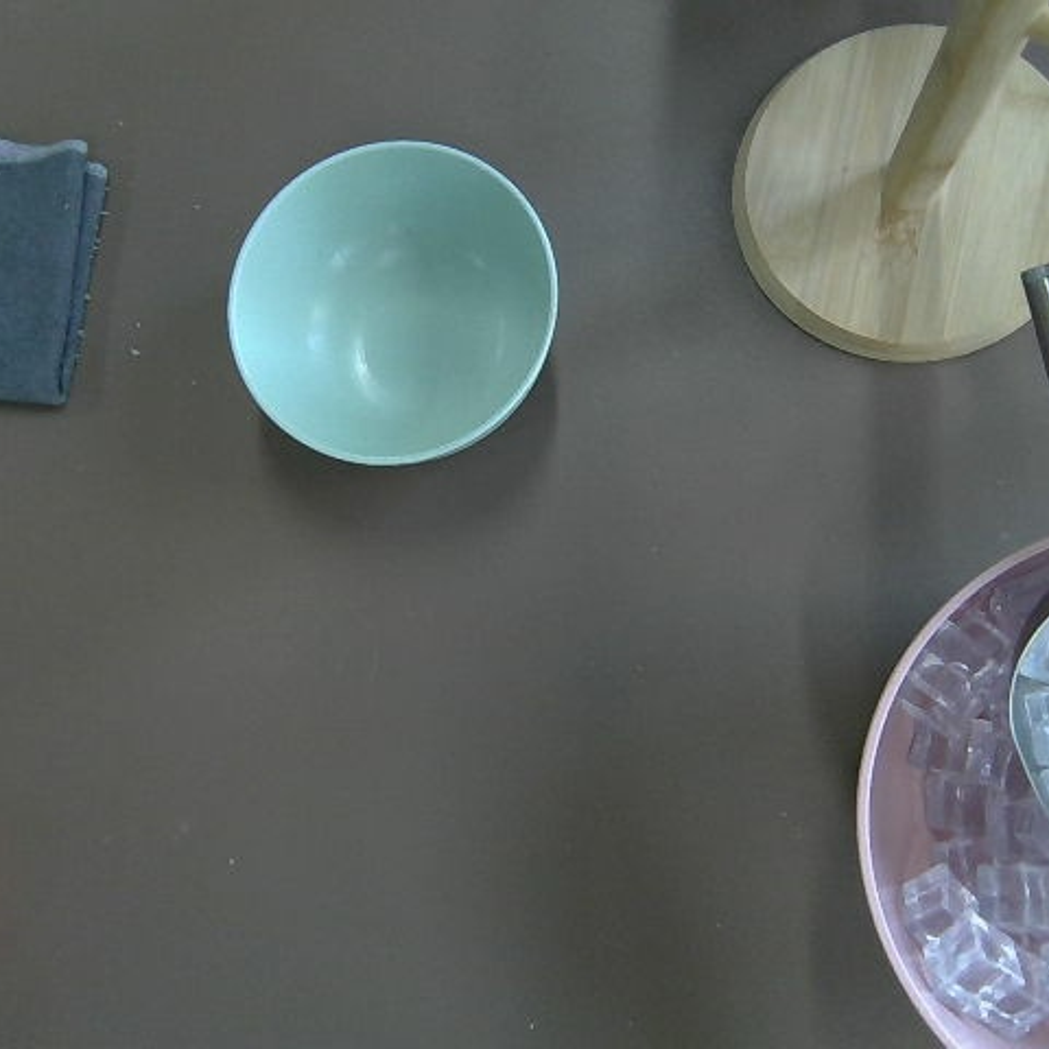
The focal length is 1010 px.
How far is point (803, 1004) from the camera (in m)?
0.41
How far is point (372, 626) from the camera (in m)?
0.44
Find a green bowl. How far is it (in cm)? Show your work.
Position in the image: (396, 285)
Endpoints: (230, 303), (556, 303)
Size in the image = 556 − 230 = 326 px
True size ≈ 13.4 cm
Distance = focal length × true size / size in the image = 1010 × 13.4 / 326 = 41.5 cm
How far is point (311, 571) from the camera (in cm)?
44.9
